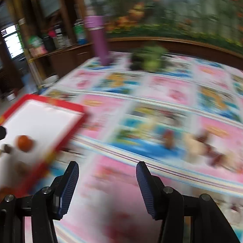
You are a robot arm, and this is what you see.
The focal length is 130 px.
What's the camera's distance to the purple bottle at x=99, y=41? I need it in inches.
17 in
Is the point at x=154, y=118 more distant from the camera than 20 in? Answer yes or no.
no
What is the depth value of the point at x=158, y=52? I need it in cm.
36 cm
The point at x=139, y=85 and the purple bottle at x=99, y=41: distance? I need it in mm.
258 mm
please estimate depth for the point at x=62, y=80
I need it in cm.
43 cm
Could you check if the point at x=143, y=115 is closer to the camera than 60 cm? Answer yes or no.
yes
